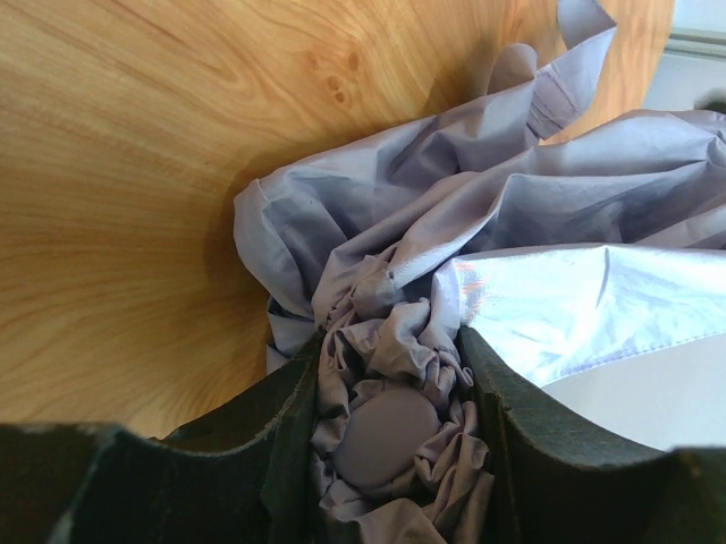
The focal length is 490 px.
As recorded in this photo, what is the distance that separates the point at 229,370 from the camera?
0.492 ft

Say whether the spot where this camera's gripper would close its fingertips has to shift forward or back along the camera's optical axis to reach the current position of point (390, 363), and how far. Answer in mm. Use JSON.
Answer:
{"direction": "back", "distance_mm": 41}

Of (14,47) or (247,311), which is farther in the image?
(247,311)

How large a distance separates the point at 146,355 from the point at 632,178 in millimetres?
163

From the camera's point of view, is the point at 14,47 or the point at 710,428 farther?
the point at 710,428

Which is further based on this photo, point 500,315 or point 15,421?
point 500,315

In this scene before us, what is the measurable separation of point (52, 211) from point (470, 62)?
0.176 metres

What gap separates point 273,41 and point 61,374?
90 millimetres

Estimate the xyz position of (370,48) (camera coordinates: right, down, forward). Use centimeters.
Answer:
(0.3, -7.0, 15.3)

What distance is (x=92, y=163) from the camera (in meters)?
0.097

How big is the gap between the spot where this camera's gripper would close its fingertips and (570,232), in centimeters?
7.2

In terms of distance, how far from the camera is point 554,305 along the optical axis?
0.145 m

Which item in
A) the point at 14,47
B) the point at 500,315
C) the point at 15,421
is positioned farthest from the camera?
the point at 500,315

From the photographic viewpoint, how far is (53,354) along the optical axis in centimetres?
10.4

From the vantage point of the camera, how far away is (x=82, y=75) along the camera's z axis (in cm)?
9.1

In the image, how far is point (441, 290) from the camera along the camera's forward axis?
126 mm

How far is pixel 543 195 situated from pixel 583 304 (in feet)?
0.123

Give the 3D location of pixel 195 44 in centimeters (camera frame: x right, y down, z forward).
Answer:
(-3.5, -4.8, 10.6)

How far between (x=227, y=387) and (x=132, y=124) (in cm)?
8.2

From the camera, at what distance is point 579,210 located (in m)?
0.163

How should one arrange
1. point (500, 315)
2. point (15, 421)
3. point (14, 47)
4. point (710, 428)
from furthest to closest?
point (710, 428) → point (500, 315) → point (15, 421) → point (14, 47)

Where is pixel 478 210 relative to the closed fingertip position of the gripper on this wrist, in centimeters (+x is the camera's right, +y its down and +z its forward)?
(2.5, -3.8, 0.1)

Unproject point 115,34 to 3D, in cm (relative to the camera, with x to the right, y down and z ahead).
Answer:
(-4.5, -4.3, 9.3)

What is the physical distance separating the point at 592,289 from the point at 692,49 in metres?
0.833

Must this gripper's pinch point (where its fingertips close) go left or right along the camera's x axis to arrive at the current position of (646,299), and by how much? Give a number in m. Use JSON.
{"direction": "right", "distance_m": 0.083}

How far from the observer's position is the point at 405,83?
0.576ft

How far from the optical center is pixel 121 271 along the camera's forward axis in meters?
0.110
